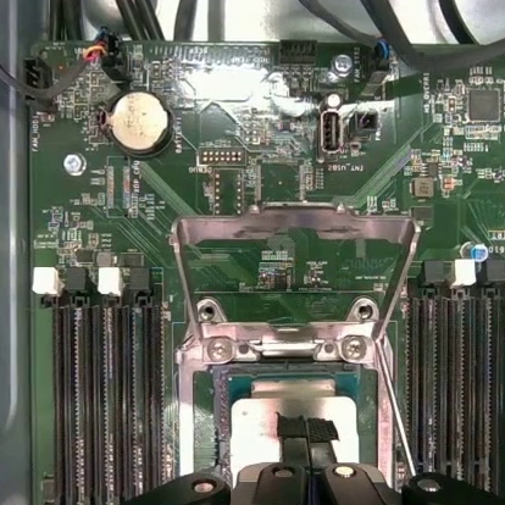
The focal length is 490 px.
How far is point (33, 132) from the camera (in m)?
0.171
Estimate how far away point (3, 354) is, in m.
0.159
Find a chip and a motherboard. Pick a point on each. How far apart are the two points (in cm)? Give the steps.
Chip: at (483, 100), depth ≈ 17.7 cm
Motherboard: at (270, 220), depth ≈ 17.3 cm
Gap in the image plane ≈ 9.0 cm
Depth gap = 17.7 - 17.3 = 0.4 cm
Total distance = √(gap in the image plane² + depth gap²) = √(9.0² + 0.4²) = 9.0 cm
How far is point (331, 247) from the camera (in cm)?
17.5
